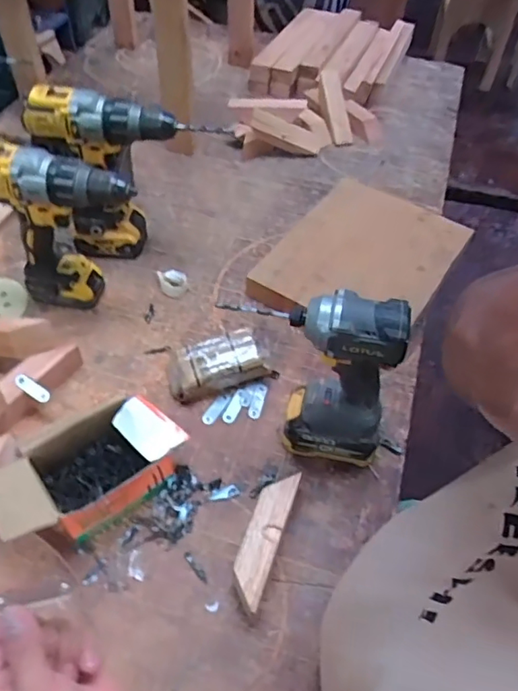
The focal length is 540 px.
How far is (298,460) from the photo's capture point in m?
0.675

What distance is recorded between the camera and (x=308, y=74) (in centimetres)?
123.0

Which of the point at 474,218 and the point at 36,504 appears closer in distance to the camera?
the point at 36,504

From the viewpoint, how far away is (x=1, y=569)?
1.933ft

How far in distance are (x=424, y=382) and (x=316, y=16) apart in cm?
108.0

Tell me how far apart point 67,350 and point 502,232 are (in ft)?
6.523

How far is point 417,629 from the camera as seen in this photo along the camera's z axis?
10.86 inches

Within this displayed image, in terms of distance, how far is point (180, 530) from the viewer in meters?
0.612

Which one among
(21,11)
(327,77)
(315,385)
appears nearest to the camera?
(315,385)

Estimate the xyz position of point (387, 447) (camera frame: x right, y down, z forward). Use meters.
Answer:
(0.165, 0.130, 0.691)

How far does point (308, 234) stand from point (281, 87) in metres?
0.581

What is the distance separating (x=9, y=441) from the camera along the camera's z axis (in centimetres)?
64.3

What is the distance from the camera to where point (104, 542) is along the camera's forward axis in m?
0.604

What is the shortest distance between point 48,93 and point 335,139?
60.5 cm

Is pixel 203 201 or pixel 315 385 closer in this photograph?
pixel 315 385

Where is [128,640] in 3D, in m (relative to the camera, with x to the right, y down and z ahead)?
(-0.130, 0.294, 0.542)

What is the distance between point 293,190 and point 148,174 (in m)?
0.296

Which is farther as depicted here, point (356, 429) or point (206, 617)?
point (356, 429)

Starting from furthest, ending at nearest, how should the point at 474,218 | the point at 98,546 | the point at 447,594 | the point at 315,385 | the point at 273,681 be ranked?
the point at 474,218 > the point at 315,385 > the point at 98,546 > the point at 273,681 > the point at 447,594

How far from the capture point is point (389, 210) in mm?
933

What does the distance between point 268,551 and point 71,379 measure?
0.360m

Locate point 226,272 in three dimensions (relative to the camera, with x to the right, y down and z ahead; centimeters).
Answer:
(-5.3, -12.1, 89.4)

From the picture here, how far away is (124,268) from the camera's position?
0.883 meters
